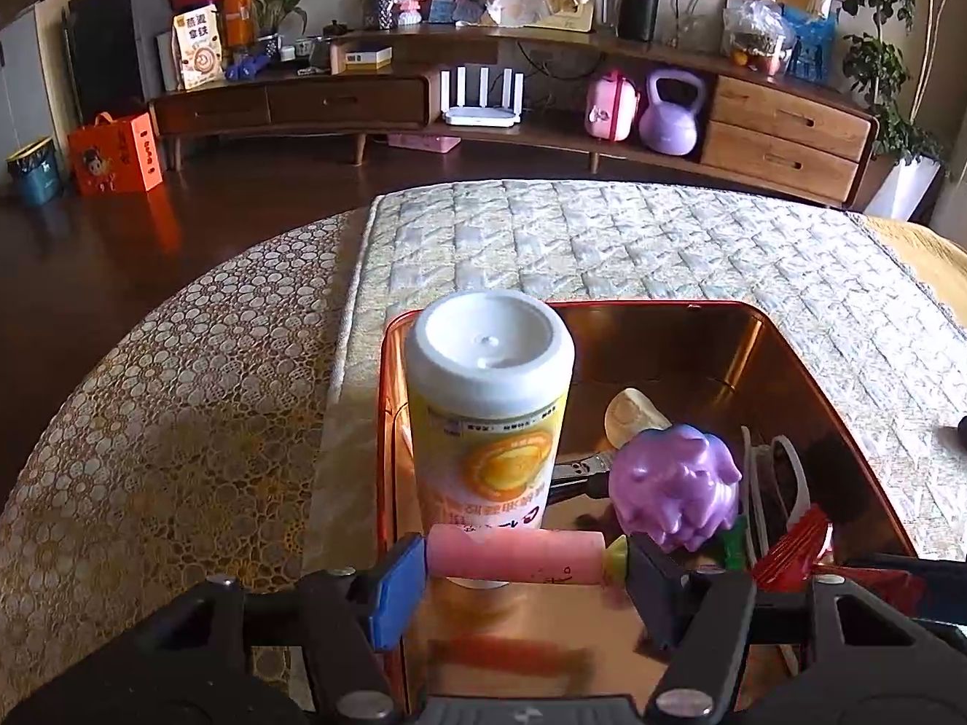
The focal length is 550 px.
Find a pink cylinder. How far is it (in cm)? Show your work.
Location: (514, 555)
Opposite edges: (517, 582), (519, 527)
Span in pixels = sqrt((519 - 517)^2 + (582 - 527)^2) = 55 px
Actual span ≈ 1.5 cm
Depth = focal length * actual span / span in pixels = 550 * 1.5 / 55 = 15.0 cm
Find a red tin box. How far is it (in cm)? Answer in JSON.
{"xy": [786, 396], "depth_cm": 23.3}
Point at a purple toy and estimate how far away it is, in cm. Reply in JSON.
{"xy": [678, 486], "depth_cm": 18.5}
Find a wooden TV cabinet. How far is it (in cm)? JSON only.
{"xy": [787, 125], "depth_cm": 128.8}
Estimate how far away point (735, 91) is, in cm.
126.1
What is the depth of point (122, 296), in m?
1.15
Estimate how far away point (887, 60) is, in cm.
114.4
